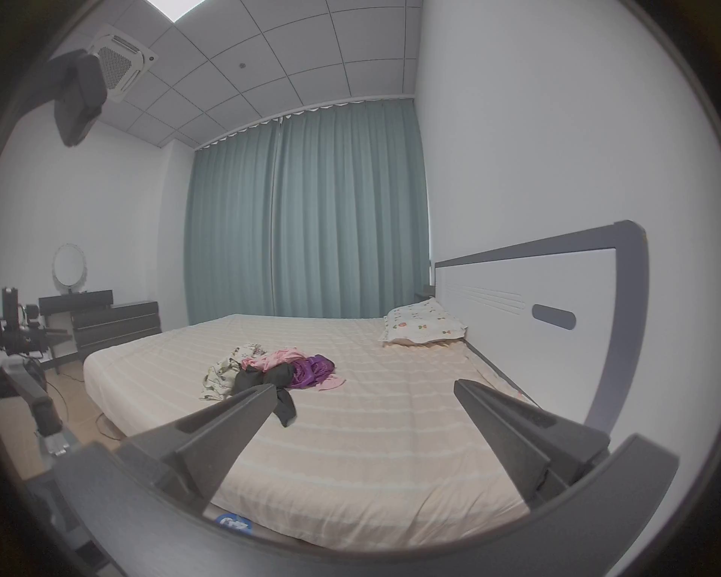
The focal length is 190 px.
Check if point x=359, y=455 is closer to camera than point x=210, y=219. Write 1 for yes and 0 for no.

1

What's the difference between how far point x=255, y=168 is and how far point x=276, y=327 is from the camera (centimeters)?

~68 centimetres

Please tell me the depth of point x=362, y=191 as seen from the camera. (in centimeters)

~191 centimetres

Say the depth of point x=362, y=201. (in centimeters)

~192 centimetres

